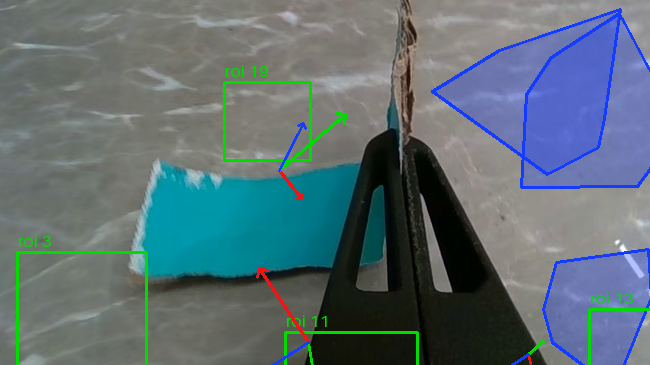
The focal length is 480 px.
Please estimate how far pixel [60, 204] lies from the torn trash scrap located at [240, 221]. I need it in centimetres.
5.7 centimetres
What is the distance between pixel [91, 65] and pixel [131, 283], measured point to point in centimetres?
10.6 centimetres
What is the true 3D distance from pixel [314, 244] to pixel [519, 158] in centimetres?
7.7 centimetres
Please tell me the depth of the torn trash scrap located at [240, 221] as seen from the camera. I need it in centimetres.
14.5 centimetres
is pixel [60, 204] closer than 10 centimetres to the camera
no
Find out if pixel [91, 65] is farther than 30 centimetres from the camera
no
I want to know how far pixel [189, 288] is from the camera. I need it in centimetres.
13.4 centimetres
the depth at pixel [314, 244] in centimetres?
14.0 centimetres
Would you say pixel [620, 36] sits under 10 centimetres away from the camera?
no
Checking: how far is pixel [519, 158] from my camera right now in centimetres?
15.9 centimetres
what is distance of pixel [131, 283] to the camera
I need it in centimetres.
13.5 centimetres
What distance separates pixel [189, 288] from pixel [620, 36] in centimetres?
20.5 centimetres
